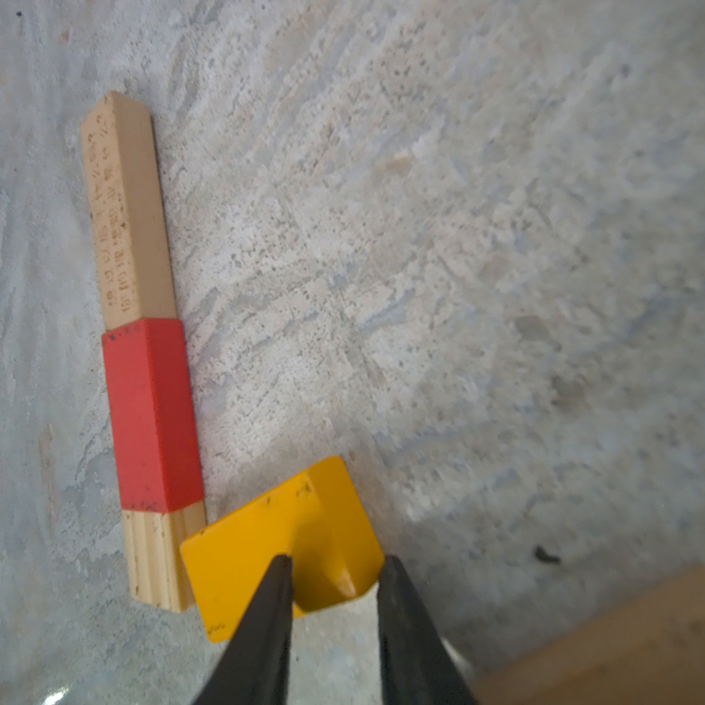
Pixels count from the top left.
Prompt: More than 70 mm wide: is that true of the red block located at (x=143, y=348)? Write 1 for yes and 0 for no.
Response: 0

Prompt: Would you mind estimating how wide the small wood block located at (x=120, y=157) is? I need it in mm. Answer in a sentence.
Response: The small wood block located at (x=120, y=157) measures 27 mm across.

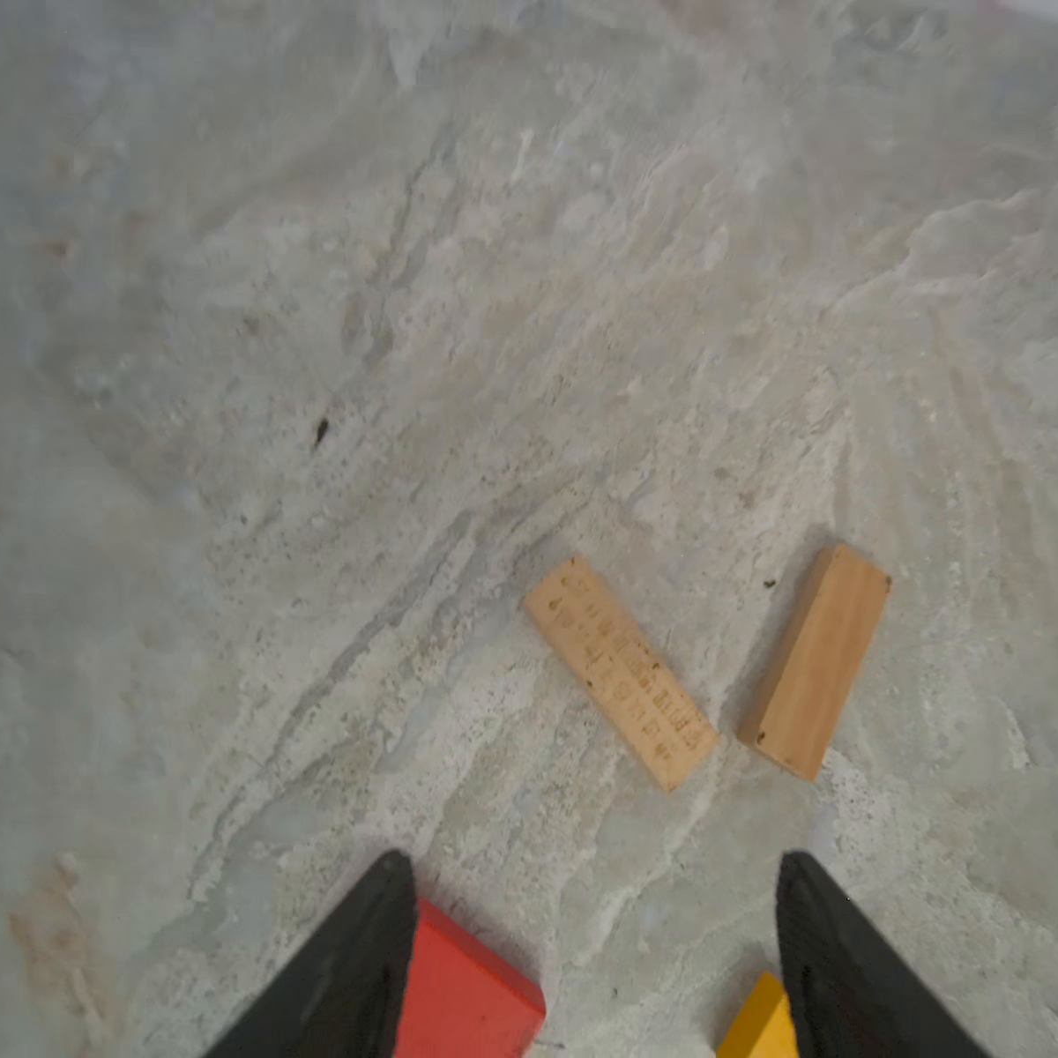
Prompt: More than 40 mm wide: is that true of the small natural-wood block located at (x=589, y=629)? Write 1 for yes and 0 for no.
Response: 0

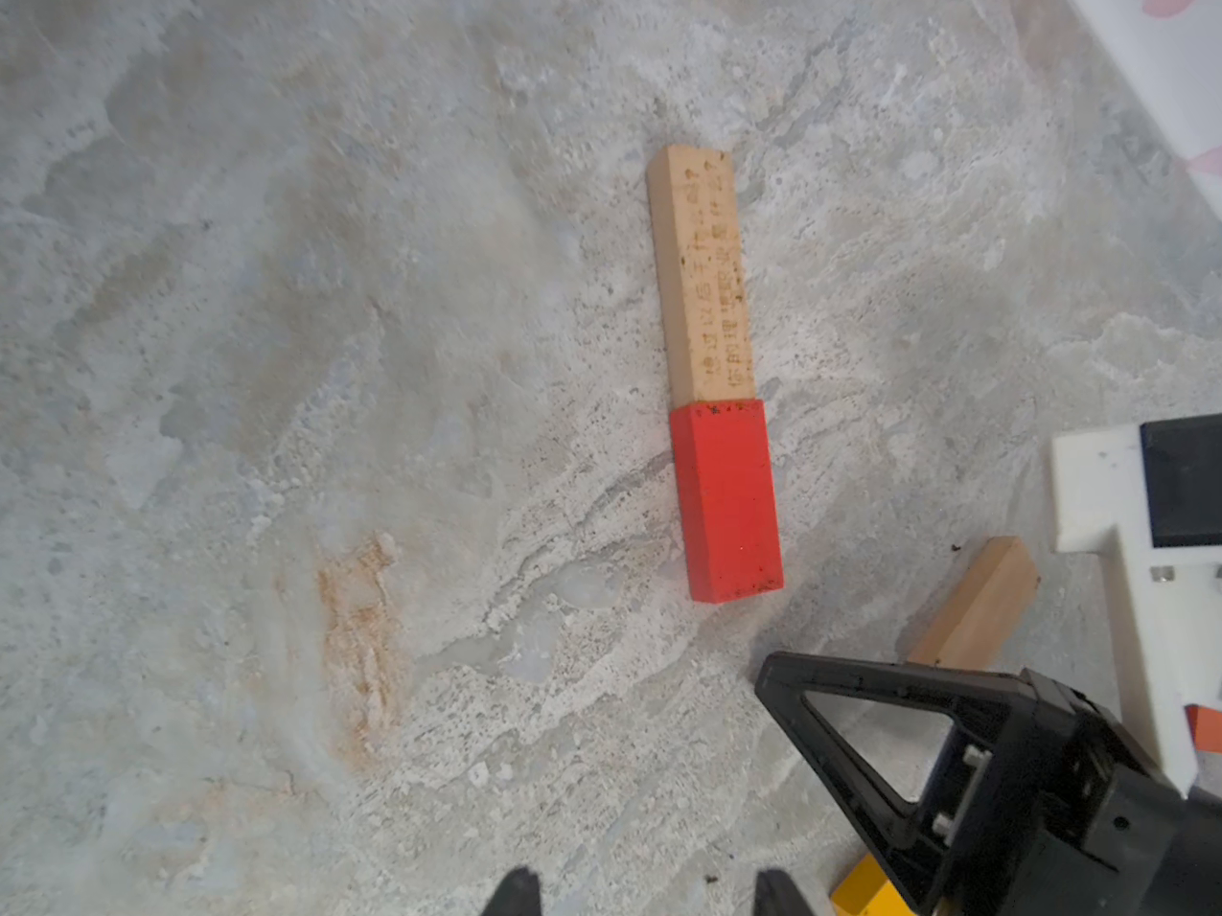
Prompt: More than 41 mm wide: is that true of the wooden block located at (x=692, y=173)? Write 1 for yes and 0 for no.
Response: 0

